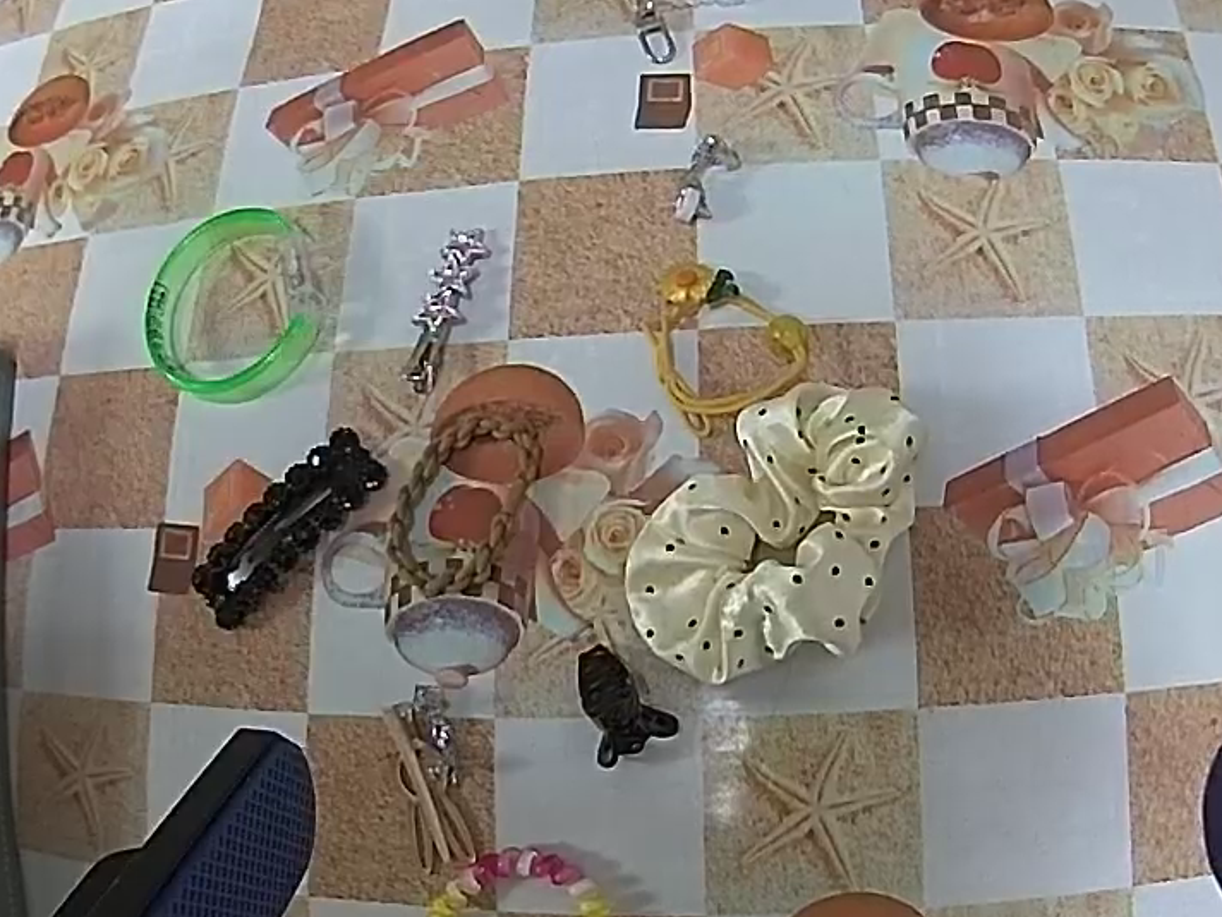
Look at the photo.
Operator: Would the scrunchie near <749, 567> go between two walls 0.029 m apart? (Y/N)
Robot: N
